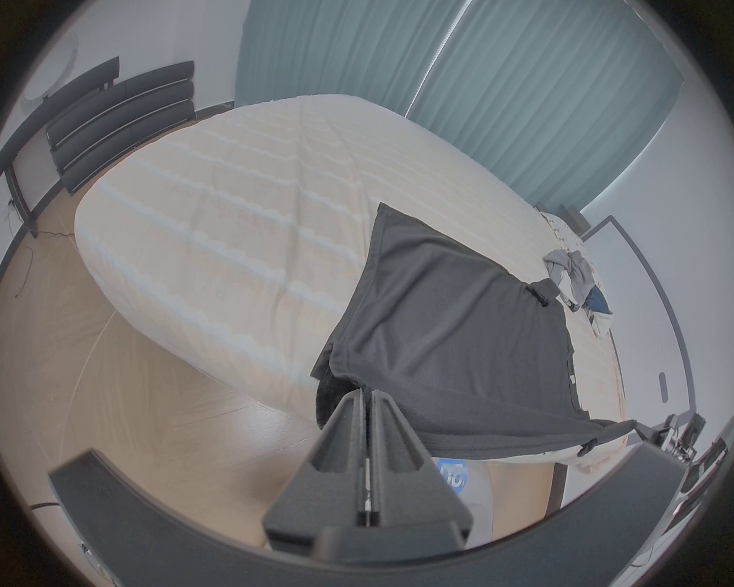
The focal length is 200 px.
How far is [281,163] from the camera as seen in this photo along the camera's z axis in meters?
0.30

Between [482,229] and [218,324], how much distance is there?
0.56m

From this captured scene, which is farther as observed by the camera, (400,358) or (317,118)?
(317,118)

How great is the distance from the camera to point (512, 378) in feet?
0.80

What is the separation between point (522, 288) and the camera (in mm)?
379

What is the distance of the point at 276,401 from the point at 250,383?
0.03 meters

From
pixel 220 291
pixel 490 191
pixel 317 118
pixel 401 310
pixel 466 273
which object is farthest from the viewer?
pixel 490 191

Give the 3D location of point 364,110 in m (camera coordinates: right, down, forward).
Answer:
(-0.006, -0.839, 0.707)

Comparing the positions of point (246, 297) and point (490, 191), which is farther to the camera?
point (490, 191)

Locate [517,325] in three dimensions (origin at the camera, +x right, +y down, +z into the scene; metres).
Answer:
(0.279, 0.058, 0.307)

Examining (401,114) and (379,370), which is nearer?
(379,370)

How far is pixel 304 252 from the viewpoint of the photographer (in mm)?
229

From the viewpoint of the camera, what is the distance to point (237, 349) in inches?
6.38

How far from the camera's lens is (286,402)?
0.18 metres

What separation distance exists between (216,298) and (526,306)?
524 millimetres

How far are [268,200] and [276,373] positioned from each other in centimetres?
22.5

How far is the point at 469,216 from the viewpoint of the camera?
45.7 cm

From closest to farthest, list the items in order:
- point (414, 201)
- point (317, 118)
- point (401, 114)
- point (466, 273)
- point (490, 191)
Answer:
point (466, 273) < point (414, 201) < point (317, 118) < point (490, 191) < point (401, 114)

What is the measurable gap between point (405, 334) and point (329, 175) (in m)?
0.30

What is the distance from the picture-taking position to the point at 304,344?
0.18m

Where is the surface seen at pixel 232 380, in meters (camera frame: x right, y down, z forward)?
(-0.136, 0.089, 0.170)

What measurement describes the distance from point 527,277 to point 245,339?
60.8 cm

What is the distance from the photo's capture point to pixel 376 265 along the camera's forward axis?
241mm
